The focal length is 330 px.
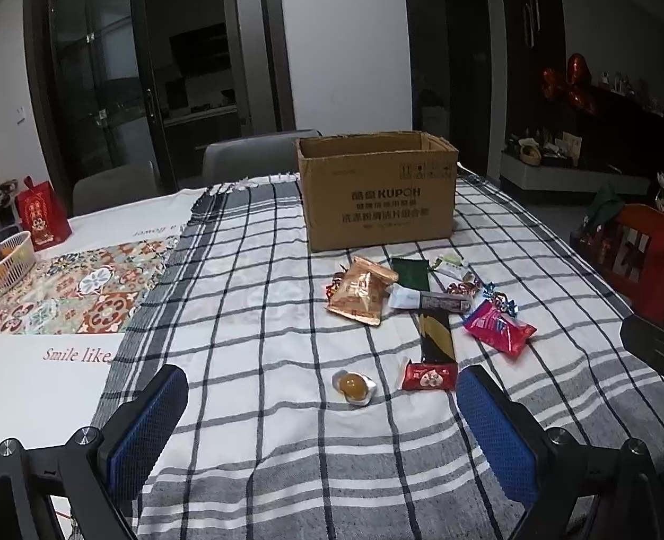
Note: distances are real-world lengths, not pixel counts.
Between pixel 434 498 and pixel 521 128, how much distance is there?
9.366ft

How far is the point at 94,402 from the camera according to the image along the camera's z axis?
0.275 m

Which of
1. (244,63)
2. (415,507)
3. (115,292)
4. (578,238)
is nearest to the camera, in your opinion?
(415,507)

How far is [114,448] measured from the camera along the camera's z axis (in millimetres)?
58

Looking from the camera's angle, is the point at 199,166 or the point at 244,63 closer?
the point at 244,63

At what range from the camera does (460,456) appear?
22.1 centimetres

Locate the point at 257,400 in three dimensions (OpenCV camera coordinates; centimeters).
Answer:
(-7.0, 12.4, 28.8)

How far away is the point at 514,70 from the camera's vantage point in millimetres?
1936

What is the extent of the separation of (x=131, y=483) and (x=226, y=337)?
31.3 centimetres

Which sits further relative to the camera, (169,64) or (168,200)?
(169,64)

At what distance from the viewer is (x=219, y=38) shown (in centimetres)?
276.0

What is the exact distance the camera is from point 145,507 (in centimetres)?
18.5

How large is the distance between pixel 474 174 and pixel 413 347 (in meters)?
0.623

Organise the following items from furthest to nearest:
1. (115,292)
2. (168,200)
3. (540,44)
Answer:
1. (540,44)
2. (168,200)
3. (115,292)

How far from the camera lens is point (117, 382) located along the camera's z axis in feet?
0.987

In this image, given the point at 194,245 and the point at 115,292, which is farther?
the point at 194,245

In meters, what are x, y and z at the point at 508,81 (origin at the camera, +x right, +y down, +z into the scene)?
(1.413, -1.500, 2.002)

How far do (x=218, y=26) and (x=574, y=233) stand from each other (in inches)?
147.08

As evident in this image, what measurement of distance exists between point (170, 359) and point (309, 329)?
167 mm

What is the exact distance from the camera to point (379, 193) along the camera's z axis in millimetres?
452

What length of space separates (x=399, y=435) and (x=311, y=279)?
0.250m

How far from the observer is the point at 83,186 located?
0.843 m

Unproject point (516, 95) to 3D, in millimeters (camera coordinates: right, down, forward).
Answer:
(1504, -1409, 2056)
